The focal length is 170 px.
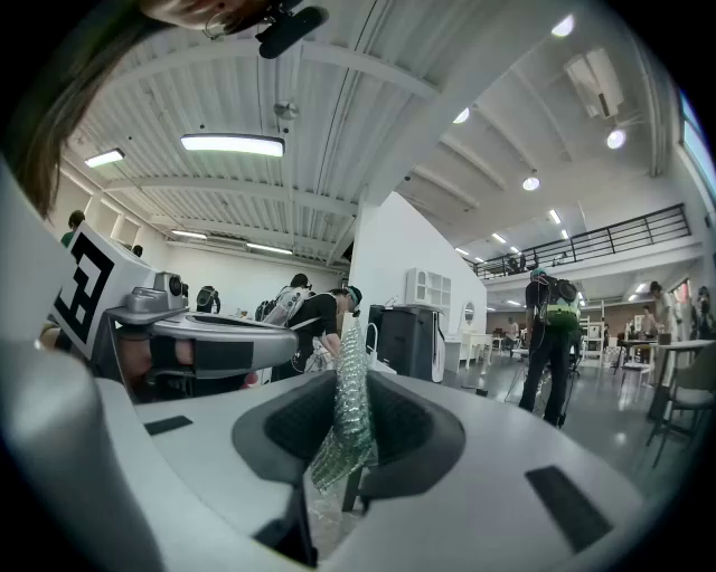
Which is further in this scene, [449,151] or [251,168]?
[449,151]

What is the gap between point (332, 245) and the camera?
13.137 feet

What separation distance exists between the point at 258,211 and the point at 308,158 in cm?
172.5

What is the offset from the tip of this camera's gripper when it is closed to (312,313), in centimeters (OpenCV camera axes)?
(-30.3, 13.7, 112.2)

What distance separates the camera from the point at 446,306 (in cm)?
318.3

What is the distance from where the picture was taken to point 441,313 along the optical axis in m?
1.75

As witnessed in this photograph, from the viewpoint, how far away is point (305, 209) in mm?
2760

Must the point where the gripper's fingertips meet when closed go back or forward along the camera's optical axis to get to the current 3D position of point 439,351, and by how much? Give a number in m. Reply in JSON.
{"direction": "forward", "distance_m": 1.543}

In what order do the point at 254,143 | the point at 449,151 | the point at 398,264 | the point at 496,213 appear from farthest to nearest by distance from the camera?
the point at 496,213
the point at 449,151
the point at 398,264
the point at 254,143

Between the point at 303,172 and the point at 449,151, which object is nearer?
the point at 303,172

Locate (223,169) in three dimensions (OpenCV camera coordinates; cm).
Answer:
(-181.0, -164.4, 168.4)

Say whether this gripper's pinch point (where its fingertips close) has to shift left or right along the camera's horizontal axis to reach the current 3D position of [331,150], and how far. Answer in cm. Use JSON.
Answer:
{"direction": "left", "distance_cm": 23.9}

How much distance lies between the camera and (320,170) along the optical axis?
1.84 metres

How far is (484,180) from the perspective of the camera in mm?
4588

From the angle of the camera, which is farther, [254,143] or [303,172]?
[303,172]

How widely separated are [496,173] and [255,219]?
7557 mm

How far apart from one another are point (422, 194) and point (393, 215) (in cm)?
397.0

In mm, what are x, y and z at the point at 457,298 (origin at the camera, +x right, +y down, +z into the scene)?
(2363, 252, 3528)

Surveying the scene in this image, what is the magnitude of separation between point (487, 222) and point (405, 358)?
696.0 cm

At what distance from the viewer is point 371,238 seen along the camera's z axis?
2073 millimetres

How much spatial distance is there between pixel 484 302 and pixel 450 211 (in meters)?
4.48

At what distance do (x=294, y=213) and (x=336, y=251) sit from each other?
1.37m

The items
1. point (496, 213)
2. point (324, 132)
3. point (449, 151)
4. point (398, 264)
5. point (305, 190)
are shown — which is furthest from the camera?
point (496, 213)

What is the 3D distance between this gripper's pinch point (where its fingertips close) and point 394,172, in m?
1.97

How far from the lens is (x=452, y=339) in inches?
106.23

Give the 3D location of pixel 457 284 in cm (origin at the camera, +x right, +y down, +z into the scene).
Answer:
(240.9, -8.4, 359.9)

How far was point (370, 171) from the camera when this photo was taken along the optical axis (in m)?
1.82
